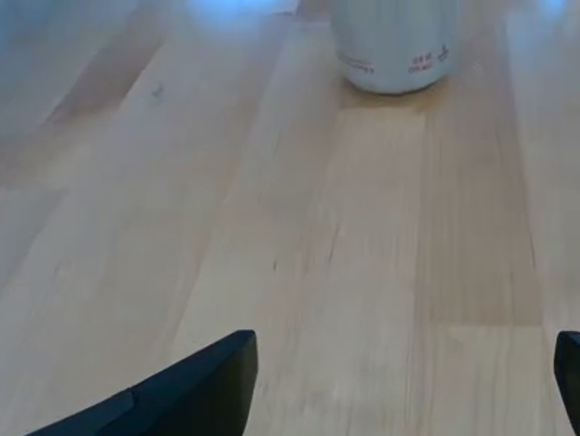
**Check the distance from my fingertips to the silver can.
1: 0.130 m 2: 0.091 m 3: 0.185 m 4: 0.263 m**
3

